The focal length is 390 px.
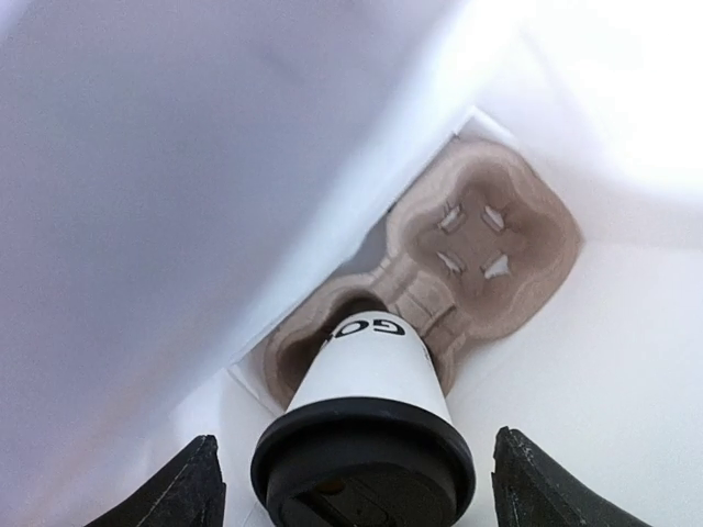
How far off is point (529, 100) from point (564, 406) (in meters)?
0.23

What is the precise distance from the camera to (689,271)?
0.781ft

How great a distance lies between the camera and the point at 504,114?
25.5 cm

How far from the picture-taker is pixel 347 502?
98 millimetres

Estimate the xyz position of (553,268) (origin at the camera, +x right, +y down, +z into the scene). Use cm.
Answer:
(14.4, 0.3, 25.4)

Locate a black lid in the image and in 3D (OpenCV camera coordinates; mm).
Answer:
[363, 467], at (3, 55, 95)

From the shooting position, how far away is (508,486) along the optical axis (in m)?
0.08

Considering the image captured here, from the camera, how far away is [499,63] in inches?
9.94

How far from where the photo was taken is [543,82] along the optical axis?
249 millimetres

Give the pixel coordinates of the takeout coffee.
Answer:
(368, 379)

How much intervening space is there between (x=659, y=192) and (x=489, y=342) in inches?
7.43

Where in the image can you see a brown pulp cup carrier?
[483,236]

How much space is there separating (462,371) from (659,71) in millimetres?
312

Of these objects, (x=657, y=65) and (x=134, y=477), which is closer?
(x=657, y=65)

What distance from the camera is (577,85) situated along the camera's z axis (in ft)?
0.81

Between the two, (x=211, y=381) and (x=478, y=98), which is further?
(x=211, y=381)

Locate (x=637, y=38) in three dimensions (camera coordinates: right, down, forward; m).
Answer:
(0.251, -0.198, 0.235)

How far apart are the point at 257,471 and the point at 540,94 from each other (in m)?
0.29

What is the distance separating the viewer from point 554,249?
252 millimetres

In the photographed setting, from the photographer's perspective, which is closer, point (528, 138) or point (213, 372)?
point (528, 138)
